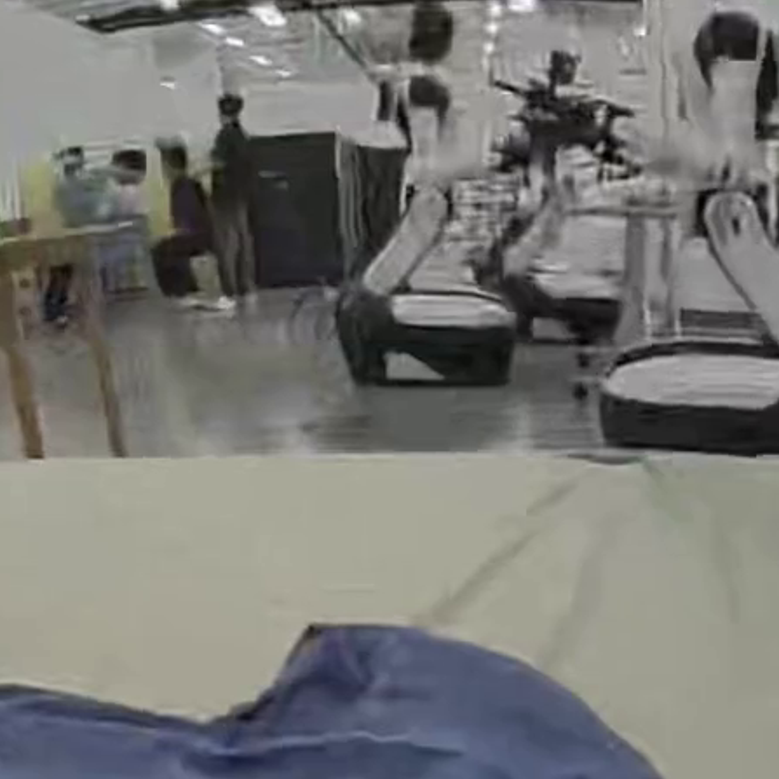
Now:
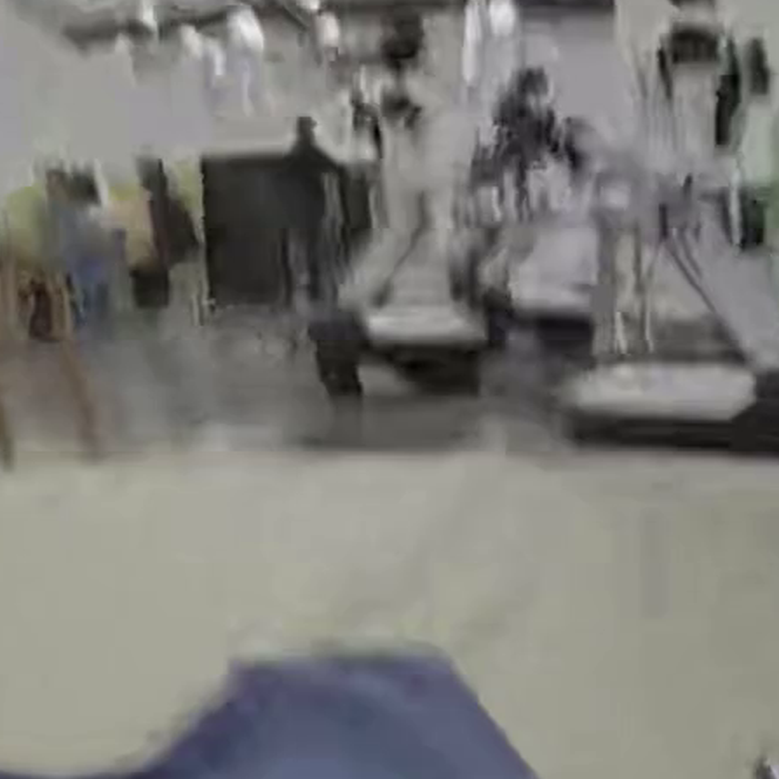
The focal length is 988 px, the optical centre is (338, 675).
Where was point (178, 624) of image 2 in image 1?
[239, 639]
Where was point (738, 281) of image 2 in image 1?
[772, 273]
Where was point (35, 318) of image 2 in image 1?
[55, 304]
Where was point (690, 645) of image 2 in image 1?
[776, 669]
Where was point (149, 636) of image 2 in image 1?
[209, 653]
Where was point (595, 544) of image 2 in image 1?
[663, 555]
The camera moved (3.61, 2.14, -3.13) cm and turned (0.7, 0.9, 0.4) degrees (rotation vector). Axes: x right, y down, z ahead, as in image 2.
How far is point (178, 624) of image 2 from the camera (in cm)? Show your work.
Match in image 1: (239, 639)
Lens distortion: small
Without the rotation = (239, 639) rotated by (-0.7, -0.9, -0.4) degrees = (223, 652)
Disparity in x = 223 − 178 = 45 px
Pixels from centre = 223 − 338 = -115 px
Depth = (focal length × move right − pixels from centre × move ahead) ÷ disparity = (988 × 3.61 − (-115) × (-3.13)) ÷ 45 = (3566.68 − 359.95) ÷ 45 = 3206.73 ÷ 45 = 71.3 cm
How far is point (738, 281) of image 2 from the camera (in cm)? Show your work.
Match in image 1: (772, 273)
Lens distortion: too large to triangulate
Estimated depth ≈ 230.3 cm
